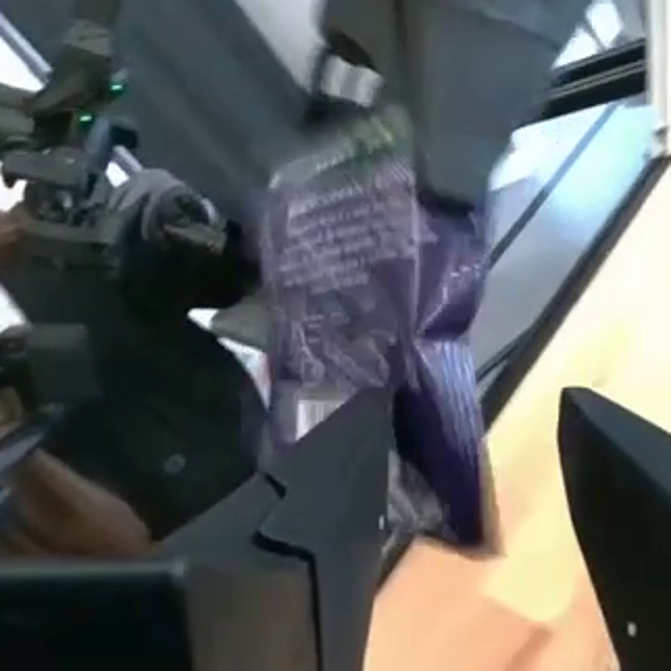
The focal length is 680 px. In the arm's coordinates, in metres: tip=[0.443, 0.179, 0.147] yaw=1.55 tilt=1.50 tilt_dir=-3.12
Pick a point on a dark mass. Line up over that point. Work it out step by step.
Dark mass: pixel (440, 5)
Going straight down, the gripper lands: below the picture
Error right in the picture ≈ 0.026 m
Error up in the picture ≈ 0.043 m
Picture right, in the arm's axes = (cos(yaw), sin(yaw)) = (cos(1.55), sin(1.55)) = (0.021, 1.000)
Picture up, in the arm's axes = (-sin(yaw), cos(yaw)) = (-1.000, 0.021)
Move = error right · picture right + error up · picture up = 0.026 · (0.021, 1.000) + 0.043 · (-1.000, 0.021) = (-0.042, 0.027) m
Target = tip + move = (0.443, 0.179) + (-0.042, 0.027) = (0.401, 0.206) m
Length of the move = √((-0.042)² + 0.027²) = 0.050 m
Lined up before the move (within 0.02 m)? 0.050 ≥ 0.02, so no
